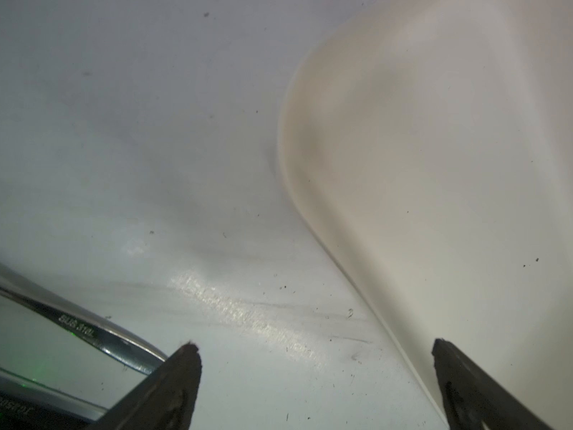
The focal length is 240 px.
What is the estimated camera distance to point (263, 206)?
178 mm

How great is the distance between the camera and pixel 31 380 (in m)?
0.167

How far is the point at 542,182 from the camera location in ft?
0.705

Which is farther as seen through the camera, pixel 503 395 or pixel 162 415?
pixel 162 415

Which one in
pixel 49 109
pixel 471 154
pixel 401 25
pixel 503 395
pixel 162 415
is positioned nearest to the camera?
pixel 503 395

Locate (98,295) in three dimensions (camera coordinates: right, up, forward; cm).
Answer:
(-11.9, -4.8, 16.6)

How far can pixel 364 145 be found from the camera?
0.602ft

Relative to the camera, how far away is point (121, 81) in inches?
6.03

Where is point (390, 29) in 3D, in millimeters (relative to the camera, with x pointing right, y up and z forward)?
(79, 132, 176)

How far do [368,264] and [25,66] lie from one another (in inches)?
9.62

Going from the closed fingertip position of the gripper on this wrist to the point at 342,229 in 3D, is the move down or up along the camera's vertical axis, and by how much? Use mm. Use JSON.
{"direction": "up", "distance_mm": 40}

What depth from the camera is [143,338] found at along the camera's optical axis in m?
0.176

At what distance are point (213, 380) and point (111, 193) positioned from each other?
143 mm

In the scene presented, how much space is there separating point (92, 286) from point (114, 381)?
0.218 ft

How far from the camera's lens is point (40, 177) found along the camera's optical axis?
0.499 feet

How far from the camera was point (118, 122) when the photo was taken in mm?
155

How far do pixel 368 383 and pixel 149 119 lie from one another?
26.2 cm

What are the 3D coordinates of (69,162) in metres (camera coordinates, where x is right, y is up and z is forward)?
(-0.125, 0.029, 0.154)

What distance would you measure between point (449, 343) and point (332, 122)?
0.146 meters

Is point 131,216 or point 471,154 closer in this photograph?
point 131,216

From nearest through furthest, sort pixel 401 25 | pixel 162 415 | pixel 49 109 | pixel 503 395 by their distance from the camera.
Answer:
pixel 503 395 → pixel 162 415 → pixel 49 109 → pixel 401 25

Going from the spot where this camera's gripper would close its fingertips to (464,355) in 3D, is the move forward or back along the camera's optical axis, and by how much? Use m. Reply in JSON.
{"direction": "back", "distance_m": 0.019}

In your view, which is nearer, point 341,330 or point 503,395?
point 503,395

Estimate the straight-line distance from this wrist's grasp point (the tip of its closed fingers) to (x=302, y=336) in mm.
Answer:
110

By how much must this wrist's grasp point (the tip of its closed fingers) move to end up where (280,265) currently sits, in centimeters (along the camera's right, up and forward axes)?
(-1.3, 1.5, 9.1)

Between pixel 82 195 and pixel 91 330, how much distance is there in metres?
0.082

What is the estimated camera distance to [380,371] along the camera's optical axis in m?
0.215
